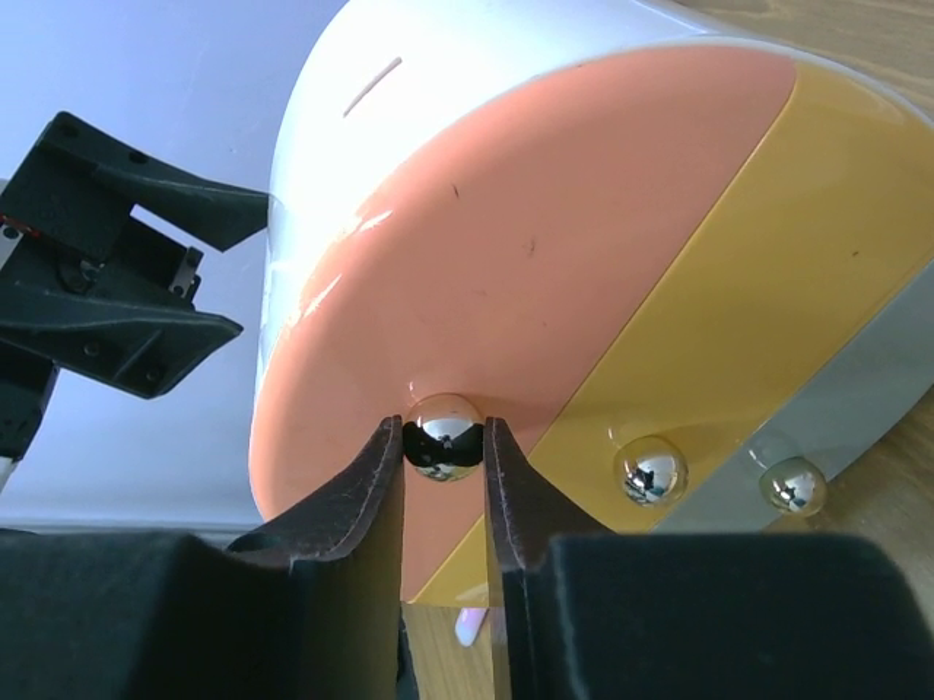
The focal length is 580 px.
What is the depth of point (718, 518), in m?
0.25
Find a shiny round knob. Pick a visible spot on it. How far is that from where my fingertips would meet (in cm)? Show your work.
Where the fingertips would meet: pixel (447, 428), depth ≈ 14.9 cm
Shiny round knob: pixel (650, 465), depth ≈ 18.7 cm
Ahead = object depth − fingertip depth = 18.7 − 14.9 = 3.8 cm
Right of the fingertips ≈ 6.5 cm
Down from the fingertips ≈ 1.7 cm
Total distance = √(ahead² + right² + down²) = √(3.8² + 6.5² + 1.7²) = 7.7 cm
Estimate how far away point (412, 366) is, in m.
0.14
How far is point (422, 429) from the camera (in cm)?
13.9
